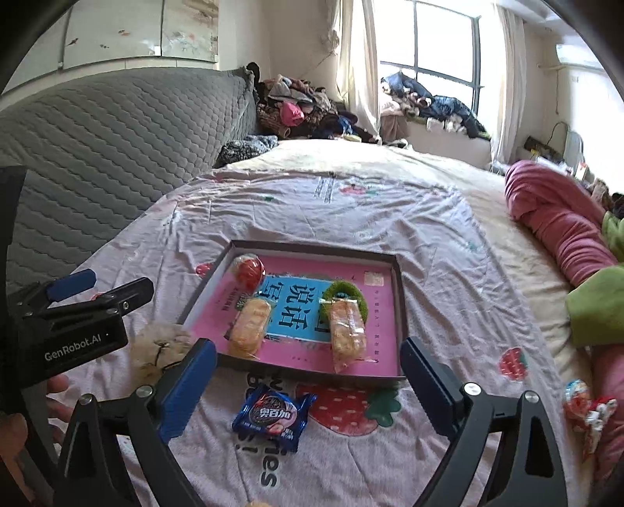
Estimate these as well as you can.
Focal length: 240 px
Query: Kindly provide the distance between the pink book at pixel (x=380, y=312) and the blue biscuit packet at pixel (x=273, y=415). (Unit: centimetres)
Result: 20.7 centimetres or so.
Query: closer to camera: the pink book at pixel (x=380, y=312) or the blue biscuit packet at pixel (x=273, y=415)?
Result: The blue biscuit packet is the nearer one.
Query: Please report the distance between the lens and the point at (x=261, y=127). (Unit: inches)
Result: The camera is 57.4 inches from the point at (x=261, y=127).
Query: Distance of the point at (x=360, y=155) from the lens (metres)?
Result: The point at (x=360, y=155) sits about 1.083 metres away.
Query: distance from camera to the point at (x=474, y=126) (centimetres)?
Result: Close to 182.3 centimetres.
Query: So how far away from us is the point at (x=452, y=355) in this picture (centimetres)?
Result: It's roughly 27.1 centimetres from the lens.
